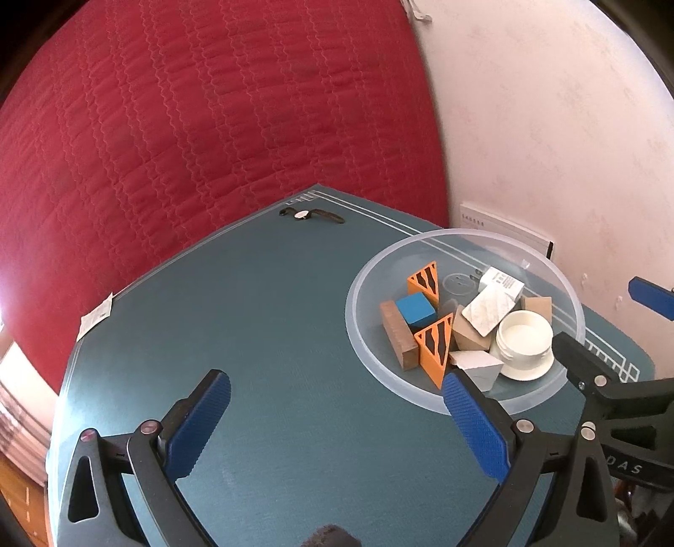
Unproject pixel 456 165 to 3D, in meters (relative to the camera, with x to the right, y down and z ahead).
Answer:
(0.429, -0.478, 0.794)

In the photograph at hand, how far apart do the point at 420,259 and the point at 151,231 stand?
24.41 inches

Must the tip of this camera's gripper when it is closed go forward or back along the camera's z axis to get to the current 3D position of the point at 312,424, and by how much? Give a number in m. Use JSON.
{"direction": "forward", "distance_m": 0.056}

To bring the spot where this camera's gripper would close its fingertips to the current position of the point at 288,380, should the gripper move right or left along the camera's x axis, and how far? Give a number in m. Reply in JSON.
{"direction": "left", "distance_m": 0.045}

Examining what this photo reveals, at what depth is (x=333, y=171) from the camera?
2.169 ft

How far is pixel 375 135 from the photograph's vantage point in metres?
0.655

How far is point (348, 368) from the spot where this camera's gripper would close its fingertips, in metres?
0.095

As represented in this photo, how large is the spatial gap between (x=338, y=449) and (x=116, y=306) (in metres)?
0.596

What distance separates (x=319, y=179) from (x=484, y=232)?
0.509m

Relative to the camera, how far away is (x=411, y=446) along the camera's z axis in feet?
0.509

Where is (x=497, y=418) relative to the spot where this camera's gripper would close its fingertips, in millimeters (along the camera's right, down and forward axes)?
(54, 6, -63)

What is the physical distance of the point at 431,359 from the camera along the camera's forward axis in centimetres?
17.6

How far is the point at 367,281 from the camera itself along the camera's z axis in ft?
0.841

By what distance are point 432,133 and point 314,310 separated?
0.813m

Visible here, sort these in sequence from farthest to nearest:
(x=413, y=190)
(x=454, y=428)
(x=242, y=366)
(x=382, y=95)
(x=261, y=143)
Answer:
(x=413, y=190)
(x=382, y=95)
(x=261, y=143)
(x=242, y=366)
(x=454, y=428)

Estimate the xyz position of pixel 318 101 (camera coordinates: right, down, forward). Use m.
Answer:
(-0.054, -0.512, 0.542)

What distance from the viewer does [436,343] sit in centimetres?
18.1

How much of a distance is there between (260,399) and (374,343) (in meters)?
0.114

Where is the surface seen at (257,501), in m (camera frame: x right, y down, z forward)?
(-0.060, 0.153, 0.140)

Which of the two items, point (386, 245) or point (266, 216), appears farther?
point (266, 216)

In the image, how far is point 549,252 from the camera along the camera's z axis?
591mm

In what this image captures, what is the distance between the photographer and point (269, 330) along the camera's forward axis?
28.0 cm

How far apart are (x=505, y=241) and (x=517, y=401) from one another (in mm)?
199

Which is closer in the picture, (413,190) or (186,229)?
(186,229)

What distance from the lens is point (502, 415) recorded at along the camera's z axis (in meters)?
0.069

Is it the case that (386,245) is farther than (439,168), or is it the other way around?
(439,168)

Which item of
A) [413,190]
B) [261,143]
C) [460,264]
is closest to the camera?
[460,264]
